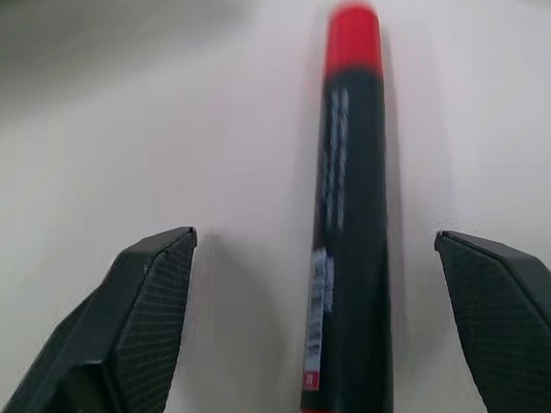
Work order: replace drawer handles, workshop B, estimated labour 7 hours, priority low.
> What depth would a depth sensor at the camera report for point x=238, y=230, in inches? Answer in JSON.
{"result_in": 4.1}
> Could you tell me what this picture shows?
A black marker with a red cap lies on a pale surface between the two dark fingers of a gripper.
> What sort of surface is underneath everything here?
It's a plain, smooth, whitish surface.
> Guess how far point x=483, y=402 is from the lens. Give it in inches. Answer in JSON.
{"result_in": 3.0}
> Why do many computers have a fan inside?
The fan moves air to carry heat away so the parts don't overheat.
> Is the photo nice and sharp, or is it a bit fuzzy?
It's rather soft and blurry, so the small print can't be read.
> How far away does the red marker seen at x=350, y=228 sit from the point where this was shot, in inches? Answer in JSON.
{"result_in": 3.8}
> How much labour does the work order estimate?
7 hours
